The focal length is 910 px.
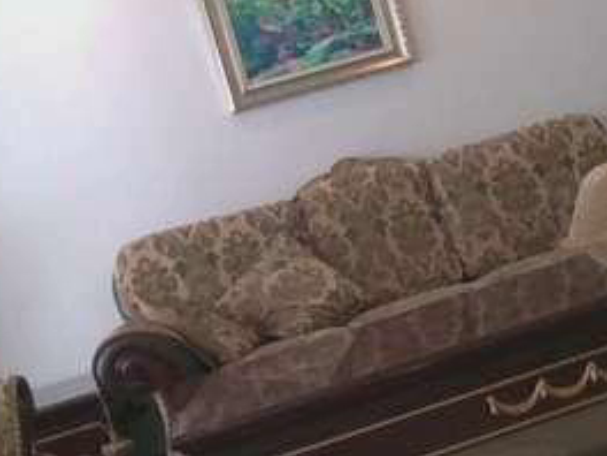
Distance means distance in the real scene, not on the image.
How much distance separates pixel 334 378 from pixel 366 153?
2197 mm

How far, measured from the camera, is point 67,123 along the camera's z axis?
3709 millimetres

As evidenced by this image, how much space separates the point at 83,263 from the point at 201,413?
1.998 meters

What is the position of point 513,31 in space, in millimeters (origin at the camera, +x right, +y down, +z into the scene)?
(898, -832, 3975)

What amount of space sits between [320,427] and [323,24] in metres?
2.476

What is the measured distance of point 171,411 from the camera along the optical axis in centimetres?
264.9

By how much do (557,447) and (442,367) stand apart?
1.019 meters

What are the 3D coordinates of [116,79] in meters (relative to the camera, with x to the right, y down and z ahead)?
(-0.760, -0.593, 3.744)

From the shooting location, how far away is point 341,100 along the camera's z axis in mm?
3866

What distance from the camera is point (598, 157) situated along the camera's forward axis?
3636 mm

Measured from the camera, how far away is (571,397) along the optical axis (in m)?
1.786

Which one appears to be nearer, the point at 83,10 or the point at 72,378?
the point at 72,378

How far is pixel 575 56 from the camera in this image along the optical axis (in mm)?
4003

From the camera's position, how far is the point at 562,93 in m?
3.988

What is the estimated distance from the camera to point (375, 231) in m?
3.536

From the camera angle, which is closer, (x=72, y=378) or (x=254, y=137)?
(x=72, y=378)

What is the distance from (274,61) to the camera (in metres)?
3.831

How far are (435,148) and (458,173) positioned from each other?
1.053 feet

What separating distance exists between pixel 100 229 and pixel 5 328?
55.1 centimetres

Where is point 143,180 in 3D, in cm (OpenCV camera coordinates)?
(-65.3, -18.6, 374.0)
